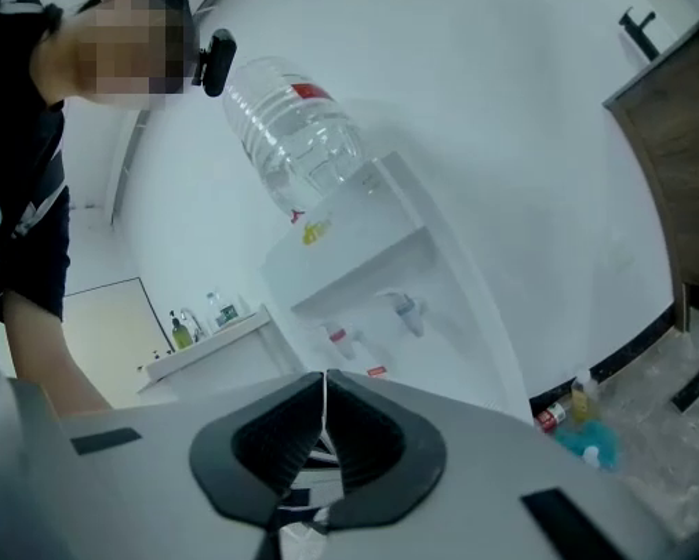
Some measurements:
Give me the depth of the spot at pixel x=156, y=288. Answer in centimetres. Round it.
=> 131 cm
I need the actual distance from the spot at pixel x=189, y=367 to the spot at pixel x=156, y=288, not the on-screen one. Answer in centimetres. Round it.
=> 134 cm
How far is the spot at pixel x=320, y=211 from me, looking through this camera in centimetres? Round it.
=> 27 cm
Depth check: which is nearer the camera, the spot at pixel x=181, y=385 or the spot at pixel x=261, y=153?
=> the spot at pixel x=261, y=153
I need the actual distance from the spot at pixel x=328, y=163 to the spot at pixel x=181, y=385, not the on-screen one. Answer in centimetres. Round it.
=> 74 cm
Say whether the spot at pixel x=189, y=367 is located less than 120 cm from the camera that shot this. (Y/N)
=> Y
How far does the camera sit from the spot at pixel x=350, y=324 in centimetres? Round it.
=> 32 cm
